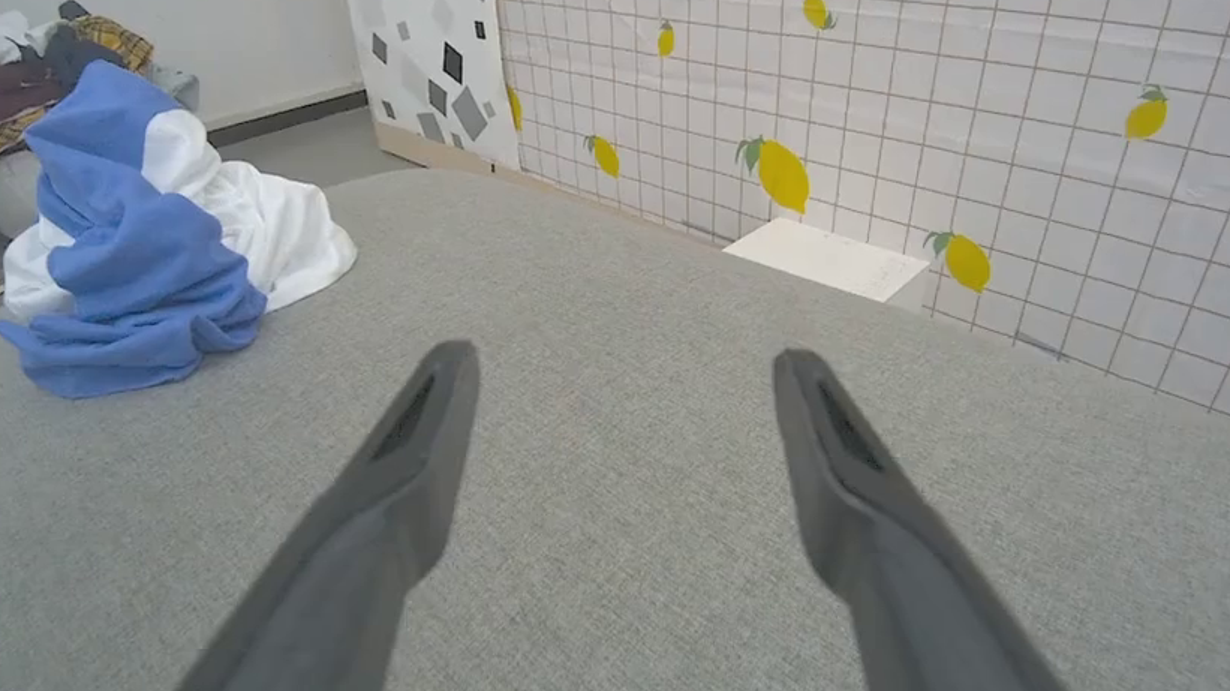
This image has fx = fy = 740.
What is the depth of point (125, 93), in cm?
43.0
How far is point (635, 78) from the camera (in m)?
1.13
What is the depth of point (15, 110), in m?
1.24
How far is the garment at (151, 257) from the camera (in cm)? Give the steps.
Physical size: about 15.6 cm
Edge pixels: (64, 395), (217, 155)
Apparent size = sqrt((217 - 64)^2 + (395 - 155)^2) = 285 px
Depth = focal length * physical size / apparent size = 740 * 15.6 / 285 = 40.5 cm
